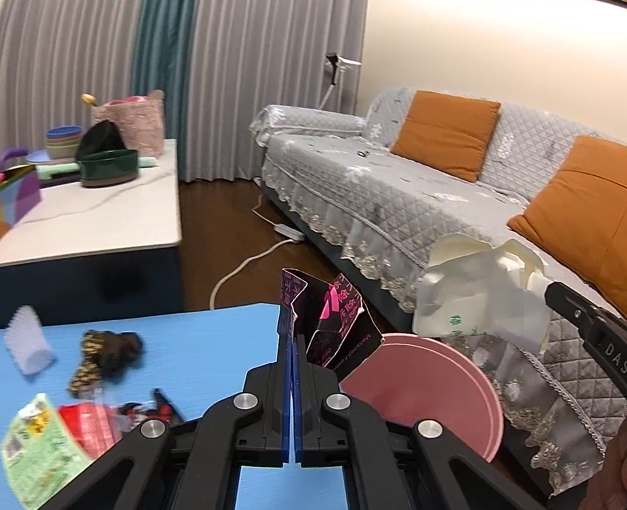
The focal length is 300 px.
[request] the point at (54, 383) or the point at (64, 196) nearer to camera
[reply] the point at (54, 383)
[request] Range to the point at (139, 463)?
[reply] 5 centimetres
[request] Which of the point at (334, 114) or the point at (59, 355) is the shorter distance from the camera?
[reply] the point at (59, 355)
